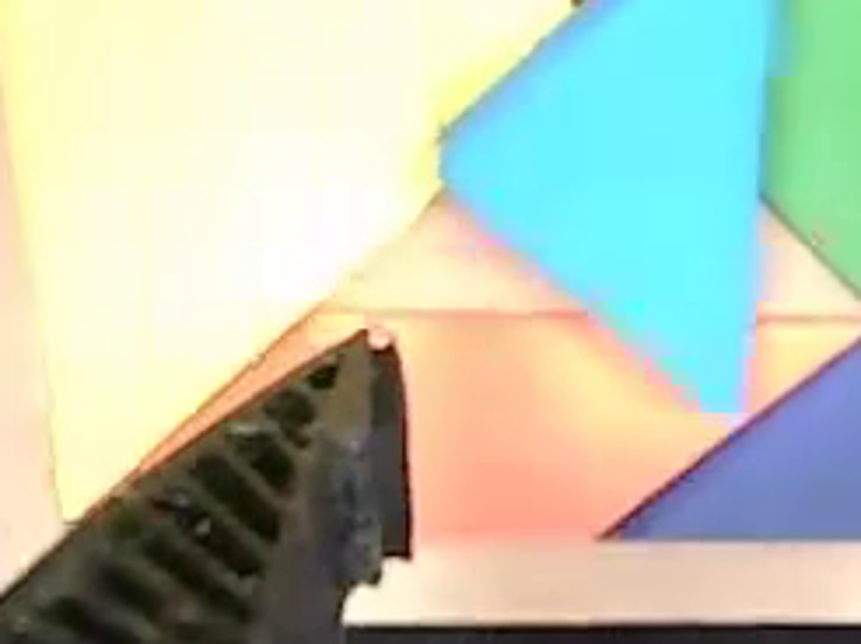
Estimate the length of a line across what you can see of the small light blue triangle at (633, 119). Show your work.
Real span ≈ 2.3 cm
Endpoints: (474, 106), (764, 131)
Span in pixels = √((764 - 474)² + (131 - 106)²) = 291 px
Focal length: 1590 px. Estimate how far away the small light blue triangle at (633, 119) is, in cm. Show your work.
Distance from the camera = focal length × real span / span in pixels = 1590 × 2.3 / 291 = 12.6 cm
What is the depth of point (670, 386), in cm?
14.5
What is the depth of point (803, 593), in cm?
15.8
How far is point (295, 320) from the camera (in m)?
0.14
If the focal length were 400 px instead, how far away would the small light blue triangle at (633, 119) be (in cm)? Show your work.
Distance from the camera = focal length × real span / span in pixels = 400 × 2.3 / 291 = 3.2 cm
